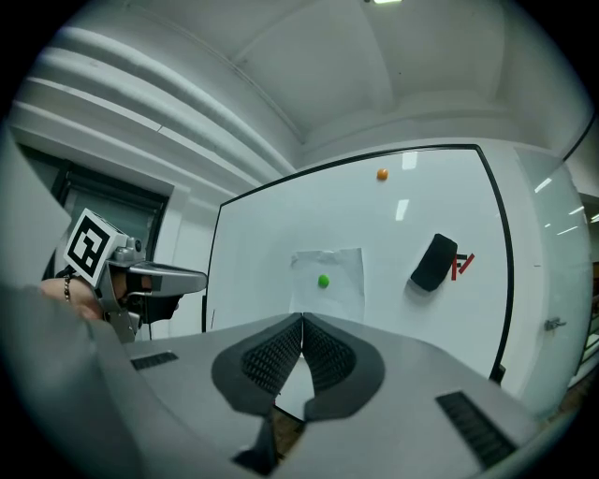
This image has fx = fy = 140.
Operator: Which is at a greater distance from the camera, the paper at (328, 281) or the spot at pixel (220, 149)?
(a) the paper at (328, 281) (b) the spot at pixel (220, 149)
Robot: b
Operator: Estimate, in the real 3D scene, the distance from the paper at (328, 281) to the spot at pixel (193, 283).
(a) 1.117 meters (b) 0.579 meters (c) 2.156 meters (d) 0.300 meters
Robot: d
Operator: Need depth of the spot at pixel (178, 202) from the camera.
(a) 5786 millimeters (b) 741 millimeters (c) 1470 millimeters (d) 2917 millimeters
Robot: b
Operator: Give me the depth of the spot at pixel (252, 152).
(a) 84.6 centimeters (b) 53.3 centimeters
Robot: a
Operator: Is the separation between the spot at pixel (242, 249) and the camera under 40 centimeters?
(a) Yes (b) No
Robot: b
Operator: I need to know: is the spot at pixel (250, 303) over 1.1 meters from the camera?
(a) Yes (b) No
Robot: b
